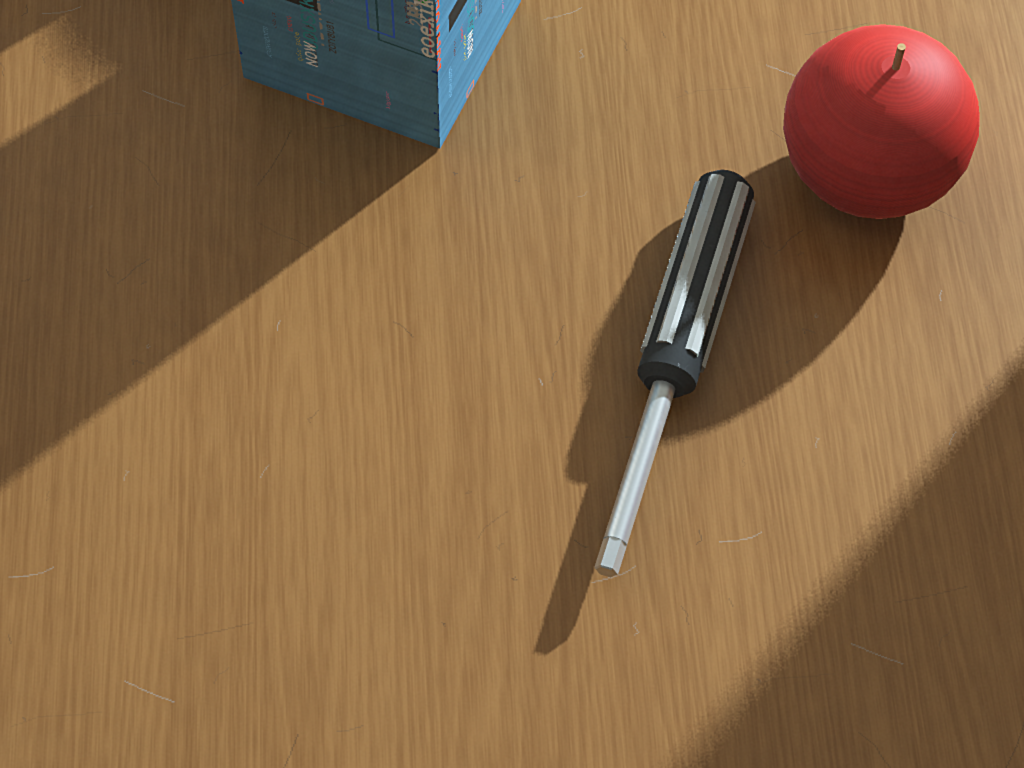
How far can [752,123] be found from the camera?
70.8 cm

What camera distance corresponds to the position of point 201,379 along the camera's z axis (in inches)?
25.91

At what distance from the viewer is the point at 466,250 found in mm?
682

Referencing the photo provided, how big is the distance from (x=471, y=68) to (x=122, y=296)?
13.7 cm

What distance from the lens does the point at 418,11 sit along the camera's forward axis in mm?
642

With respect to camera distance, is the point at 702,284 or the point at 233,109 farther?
the point at 233,109

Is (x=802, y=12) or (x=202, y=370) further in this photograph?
(x=802, y=12)

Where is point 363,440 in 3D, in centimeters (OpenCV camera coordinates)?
(-4.5, 1.7, 64.9)

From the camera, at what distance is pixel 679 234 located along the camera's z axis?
671 mm

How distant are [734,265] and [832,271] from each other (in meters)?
0.035

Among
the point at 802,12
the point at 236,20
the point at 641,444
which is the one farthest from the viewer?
the point at 802,12

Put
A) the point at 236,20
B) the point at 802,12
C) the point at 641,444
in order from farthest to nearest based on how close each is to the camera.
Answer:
the point at 802,12 → the point at 236,20 → the point at 641,444

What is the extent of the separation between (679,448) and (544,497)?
45 mm

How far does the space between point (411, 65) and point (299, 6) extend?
39 millimetres

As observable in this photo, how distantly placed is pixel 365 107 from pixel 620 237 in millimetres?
95

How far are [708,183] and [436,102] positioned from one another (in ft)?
0.297

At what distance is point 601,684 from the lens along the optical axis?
24.06 inches

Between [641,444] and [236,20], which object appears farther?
[236,20]

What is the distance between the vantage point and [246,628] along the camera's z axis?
2.028 ft

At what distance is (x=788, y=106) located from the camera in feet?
2.197

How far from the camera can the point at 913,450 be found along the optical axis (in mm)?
649

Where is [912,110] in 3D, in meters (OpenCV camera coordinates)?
(0.121, -0.083, 0.645)

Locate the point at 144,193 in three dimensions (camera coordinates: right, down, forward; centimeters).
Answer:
(-11.9, -6.2, 69.1)
